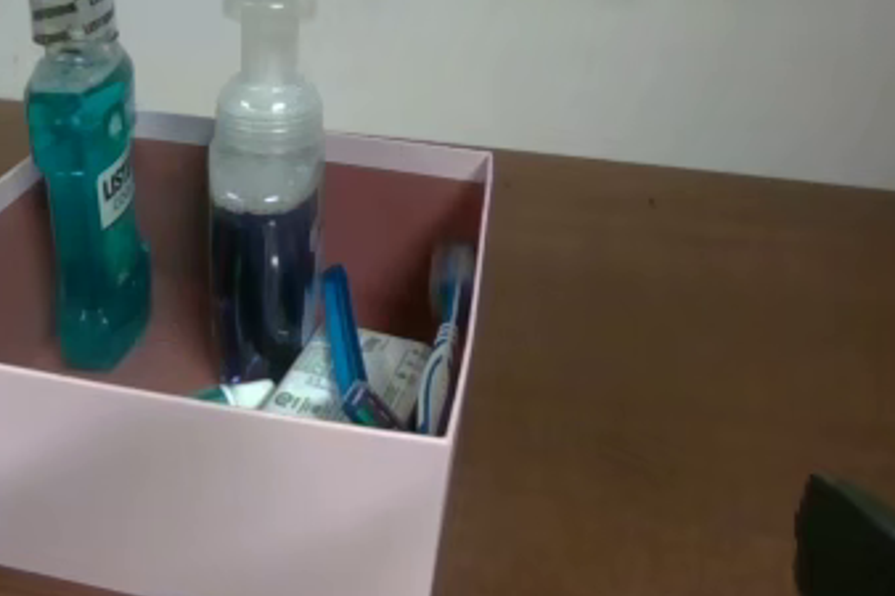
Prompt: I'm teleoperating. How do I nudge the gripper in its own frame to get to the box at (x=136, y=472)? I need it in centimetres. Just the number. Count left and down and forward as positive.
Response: [6.0, 10.1, 12.5]

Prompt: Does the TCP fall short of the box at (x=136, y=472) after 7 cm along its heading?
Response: Yep.

